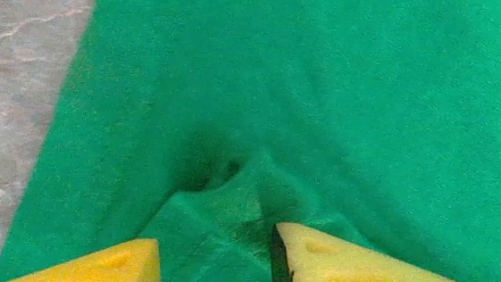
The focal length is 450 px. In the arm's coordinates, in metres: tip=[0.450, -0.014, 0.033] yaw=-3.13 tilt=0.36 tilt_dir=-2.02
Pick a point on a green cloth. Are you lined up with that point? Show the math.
Green cloth: pixel (330, 42)
Going straight down, the gripper lands at: (207, 226)
Gap right in the picture: about 0.030 m
Gap up in the picture: about 0.042 m
Picture right, in the arm's axes = (cos(yaw), sin(yaw)) = (cos(-3.13), sin(-3.13)) = (-1.000, -0.012)
Picture up, in the arm's axes = (-sin(yaw), cos(yaw)) = (0.012, -1.000)
Move = gap right * picture right + gap up * picture up = 0.030 * (-1.000, -0.012) + 0.042 * (0.012, -1.000) = (-0.029, -0.042) m
Target = tip + move = (0.450, -0.014) + (-0.029, -0.042) = (0.421, -0.056) m
Distance to move = sqrt((-0.029)^2 + (-0.042)^2) = 0.051 m
Lined up (within 0.02 m)? 0.051 >= 0.02, so no
